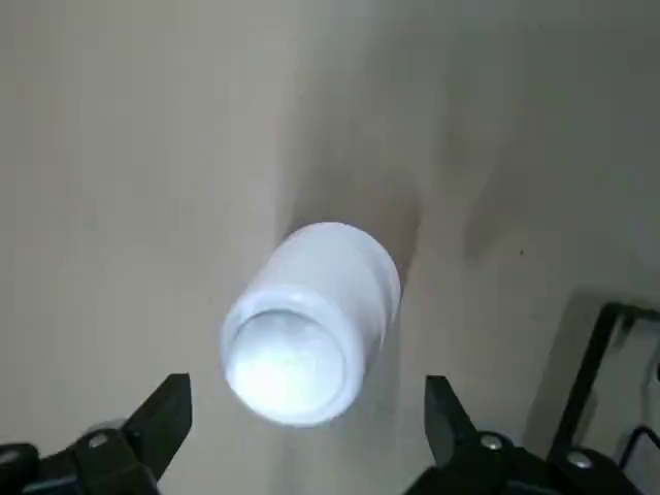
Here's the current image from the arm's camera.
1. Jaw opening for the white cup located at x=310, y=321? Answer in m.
approx. 0.05 metres
